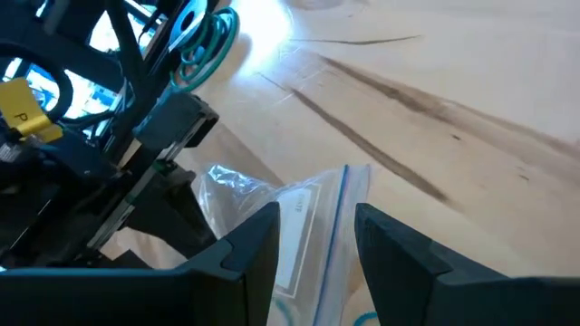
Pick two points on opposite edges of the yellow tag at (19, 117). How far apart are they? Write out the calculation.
Physical size ~ 1.5 cm
Endpoints: (9, 125), (37, 105)
Size in the image = sqrt((37 - 9)**2 + (125 - 105)**2) = 34 px
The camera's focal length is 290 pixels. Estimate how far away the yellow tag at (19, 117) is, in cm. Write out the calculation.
Distance from the camera = focal length * physical size / size in the image = 290 * 1.5 / 34 = 12.8 cm
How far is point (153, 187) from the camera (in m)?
0.15
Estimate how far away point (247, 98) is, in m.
0.25
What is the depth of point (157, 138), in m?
0.15
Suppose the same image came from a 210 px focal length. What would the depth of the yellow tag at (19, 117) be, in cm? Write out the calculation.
Distance from the camera = focal length * physical size / size in the image = 210 * 1.5 / 34 = 9.3 cm
